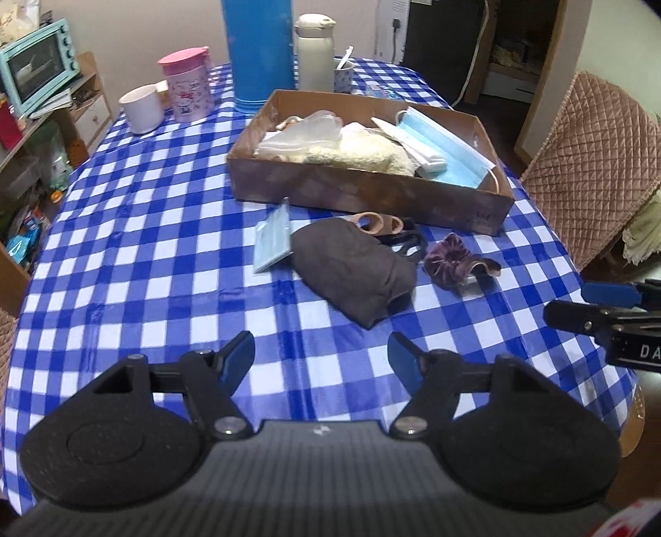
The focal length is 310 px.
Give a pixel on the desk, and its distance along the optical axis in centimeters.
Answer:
(136, 256), 32.4 centimeters

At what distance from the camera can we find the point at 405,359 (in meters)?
0.11

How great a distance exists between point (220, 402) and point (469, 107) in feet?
9.55

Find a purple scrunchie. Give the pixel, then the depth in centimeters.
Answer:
(452, 264), 28.5 centimeters

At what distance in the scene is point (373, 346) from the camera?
0.872 feet

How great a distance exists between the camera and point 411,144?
14.89 inches

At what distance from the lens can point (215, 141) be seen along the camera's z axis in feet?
1.53

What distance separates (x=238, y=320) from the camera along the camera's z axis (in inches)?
10.98

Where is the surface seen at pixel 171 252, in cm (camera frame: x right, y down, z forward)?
(-17.3, -1.1, 32.7)

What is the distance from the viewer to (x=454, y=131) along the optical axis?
0.45 m

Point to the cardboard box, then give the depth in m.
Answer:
(372,194), 0.332 m

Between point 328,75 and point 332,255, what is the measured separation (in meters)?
0.39

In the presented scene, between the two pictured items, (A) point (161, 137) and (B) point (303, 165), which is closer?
(B) point (303, 165)

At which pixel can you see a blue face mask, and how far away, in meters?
(444,151), 0.397 meters

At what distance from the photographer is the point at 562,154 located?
710 millimetres

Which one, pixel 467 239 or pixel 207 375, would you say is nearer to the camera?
pixel 207 375

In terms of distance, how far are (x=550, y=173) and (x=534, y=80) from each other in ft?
9.22

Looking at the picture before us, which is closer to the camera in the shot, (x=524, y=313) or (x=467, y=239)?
(x=524, y=313)

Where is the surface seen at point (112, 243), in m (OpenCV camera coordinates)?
(-0.272, -0.025, 0.336)

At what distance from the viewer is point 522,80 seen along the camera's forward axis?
7.657ft

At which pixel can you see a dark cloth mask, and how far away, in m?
(351, 264), 0.271 m

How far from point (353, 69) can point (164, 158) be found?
39.9cm
